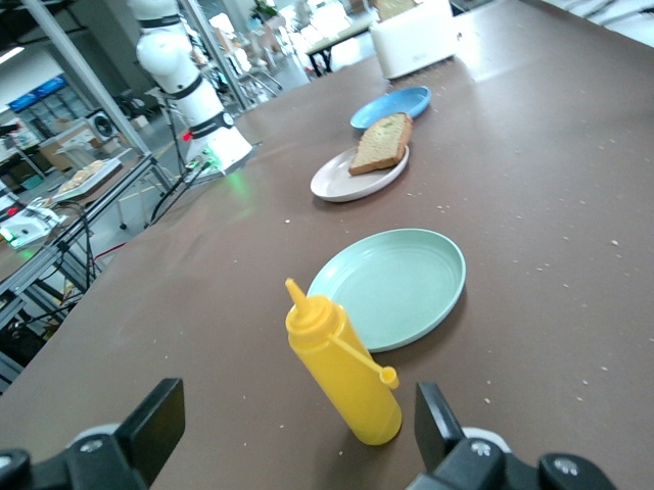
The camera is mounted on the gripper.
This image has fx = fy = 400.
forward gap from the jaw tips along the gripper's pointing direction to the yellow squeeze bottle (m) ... 0.108
